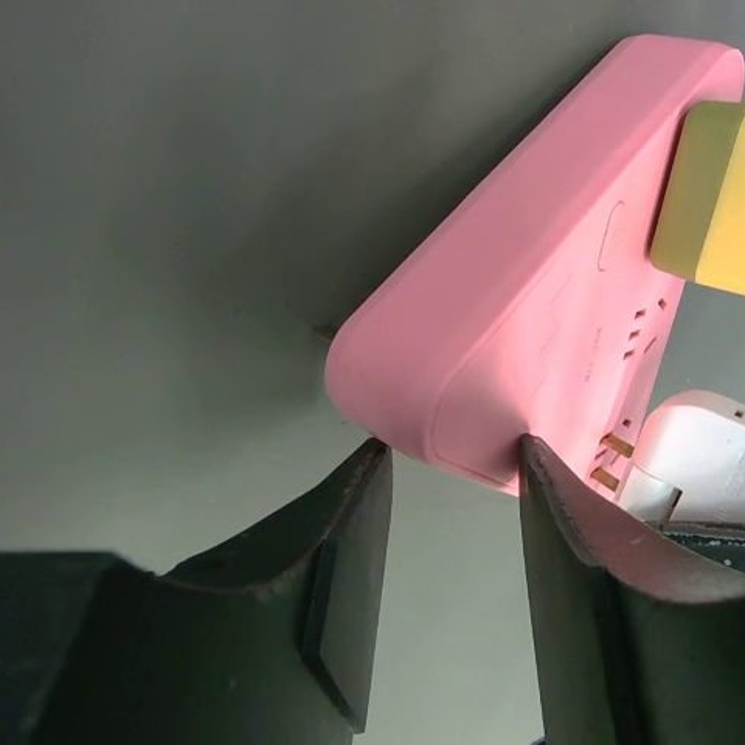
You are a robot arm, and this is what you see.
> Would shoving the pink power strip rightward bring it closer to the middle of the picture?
No.
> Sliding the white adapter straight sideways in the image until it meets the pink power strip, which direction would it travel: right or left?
Left.
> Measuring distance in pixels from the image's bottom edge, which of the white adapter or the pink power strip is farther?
The pink power strip.
